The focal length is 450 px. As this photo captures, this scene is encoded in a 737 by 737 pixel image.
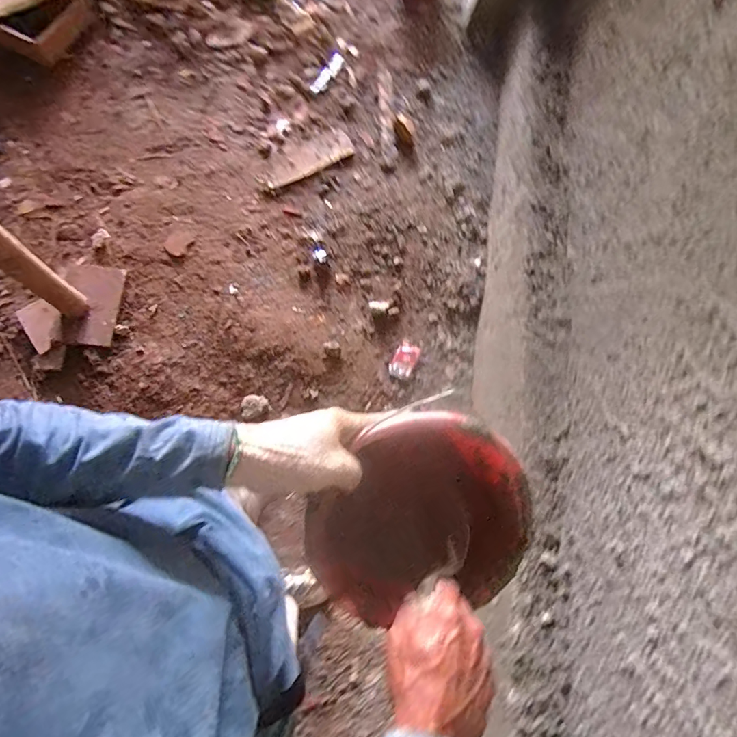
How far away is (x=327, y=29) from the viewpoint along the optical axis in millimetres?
1688

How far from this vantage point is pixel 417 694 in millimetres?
354

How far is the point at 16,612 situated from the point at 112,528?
14.5 cm

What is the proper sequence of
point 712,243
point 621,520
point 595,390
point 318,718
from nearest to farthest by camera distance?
point 712,243, point 621,520, point 595,390, point 318,718

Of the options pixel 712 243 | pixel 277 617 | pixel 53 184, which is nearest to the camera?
pixel 277 617

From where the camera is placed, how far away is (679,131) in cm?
81.5

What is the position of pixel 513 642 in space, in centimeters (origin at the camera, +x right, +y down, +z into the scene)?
(30.3, 57.6, 93.7)

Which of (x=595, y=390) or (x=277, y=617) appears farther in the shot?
(x=595, y=390)

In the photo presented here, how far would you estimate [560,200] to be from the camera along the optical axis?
1239mm

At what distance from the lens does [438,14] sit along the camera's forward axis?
1.764 m

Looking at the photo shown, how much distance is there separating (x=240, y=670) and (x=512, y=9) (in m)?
1.936

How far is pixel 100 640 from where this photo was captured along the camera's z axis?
0.859 ft

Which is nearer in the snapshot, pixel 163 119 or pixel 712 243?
pixel 712 243

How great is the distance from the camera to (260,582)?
47.8 centimetres

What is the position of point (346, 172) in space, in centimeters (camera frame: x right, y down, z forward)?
(-7.5, -68.0, 156.9)

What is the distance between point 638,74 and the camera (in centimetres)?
96.3

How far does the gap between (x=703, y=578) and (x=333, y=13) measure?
2016 mm

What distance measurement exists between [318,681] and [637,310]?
1.233 meters

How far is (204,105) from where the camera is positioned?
60.82 inches

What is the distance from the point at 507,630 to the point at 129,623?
89.4 centimetres

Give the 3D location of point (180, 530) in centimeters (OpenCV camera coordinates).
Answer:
(-19.0, 16.4, 45.4)

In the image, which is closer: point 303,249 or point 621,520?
point 621,520

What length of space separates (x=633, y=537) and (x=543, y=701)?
1.355ft
